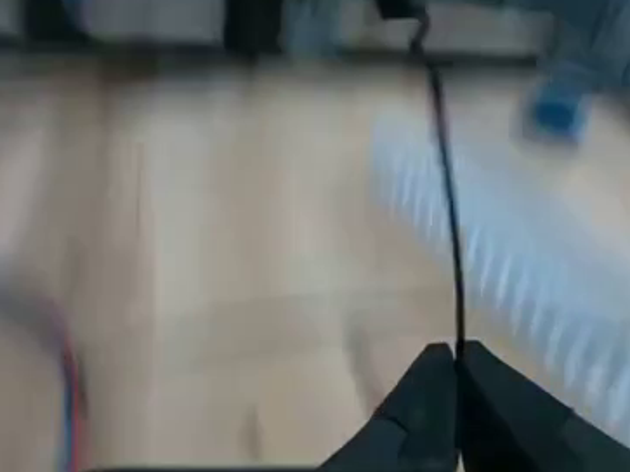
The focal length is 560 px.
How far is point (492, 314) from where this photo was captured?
0.975ft

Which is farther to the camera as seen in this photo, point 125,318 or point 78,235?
point 78,235

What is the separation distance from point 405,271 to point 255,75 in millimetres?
265

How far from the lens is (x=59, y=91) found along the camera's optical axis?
0.452 m

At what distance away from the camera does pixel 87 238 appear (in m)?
0.325

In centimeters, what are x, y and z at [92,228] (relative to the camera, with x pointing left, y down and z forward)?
(12.0, -0.4, 33.2)

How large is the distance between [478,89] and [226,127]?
0.253 metres

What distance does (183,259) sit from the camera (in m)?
0.316

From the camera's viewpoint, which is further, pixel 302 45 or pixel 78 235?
pixel 302 45

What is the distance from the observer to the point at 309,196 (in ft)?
1.219

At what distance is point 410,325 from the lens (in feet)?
0.944

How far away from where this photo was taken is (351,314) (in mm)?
291

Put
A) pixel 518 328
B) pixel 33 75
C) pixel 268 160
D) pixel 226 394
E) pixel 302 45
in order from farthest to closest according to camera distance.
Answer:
pixel 302 45, pixel 33 75, pixel 268 160, pixel 518 328, pixel 226 394

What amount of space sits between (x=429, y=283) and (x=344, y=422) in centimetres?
10.5

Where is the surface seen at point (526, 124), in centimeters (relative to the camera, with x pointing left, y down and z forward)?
(-19.1, -10.1, 49.1)

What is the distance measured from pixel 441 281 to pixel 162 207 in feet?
0.559

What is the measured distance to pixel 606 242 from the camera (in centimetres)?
36.0

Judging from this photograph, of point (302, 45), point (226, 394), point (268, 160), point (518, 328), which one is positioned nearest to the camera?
point (226, 394)

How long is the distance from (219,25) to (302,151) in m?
0.183

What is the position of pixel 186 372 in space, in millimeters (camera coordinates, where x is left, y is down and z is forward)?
(56, 61, 258)

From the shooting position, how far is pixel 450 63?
22.68 inches

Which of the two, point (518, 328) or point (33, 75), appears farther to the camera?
point (33, 75)

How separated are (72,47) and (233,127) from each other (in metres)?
0.176
